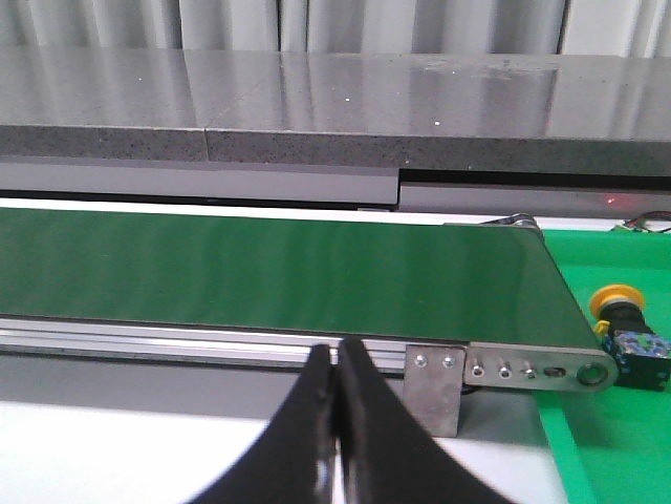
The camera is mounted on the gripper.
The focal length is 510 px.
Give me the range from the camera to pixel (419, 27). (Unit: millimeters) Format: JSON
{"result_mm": 1196}
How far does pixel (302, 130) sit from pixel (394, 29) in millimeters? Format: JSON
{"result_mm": 737}
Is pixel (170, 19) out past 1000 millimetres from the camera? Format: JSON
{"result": true}
